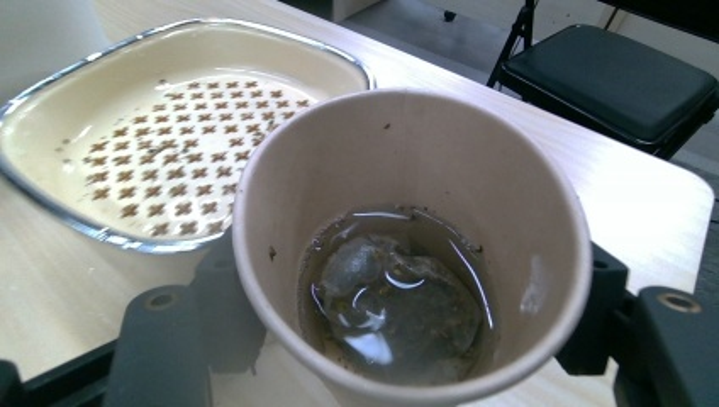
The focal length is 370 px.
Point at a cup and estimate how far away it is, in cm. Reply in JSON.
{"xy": [387, 146], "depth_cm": 11.0}
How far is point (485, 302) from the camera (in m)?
0.11
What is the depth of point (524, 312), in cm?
8.5
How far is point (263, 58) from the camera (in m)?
0.21
